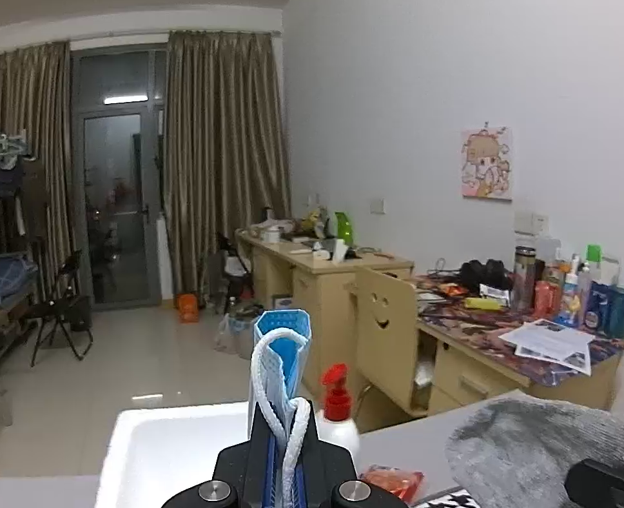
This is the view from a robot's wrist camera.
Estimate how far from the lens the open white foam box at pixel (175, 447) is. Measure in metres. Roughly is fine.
0.3 m
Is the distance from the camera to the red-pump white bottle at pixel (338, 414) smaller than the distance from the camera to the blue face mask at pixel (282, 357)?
no
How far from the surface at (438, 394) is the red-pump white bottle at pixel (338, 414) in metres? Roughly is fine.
0.8 m
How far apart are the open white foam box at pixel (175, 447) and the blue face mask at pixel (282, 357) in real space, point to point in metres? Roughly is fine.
0.3 m
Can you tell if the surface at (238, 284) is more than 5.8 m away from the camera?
no
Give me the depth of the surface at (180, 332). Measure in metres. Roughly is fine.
3.0 m
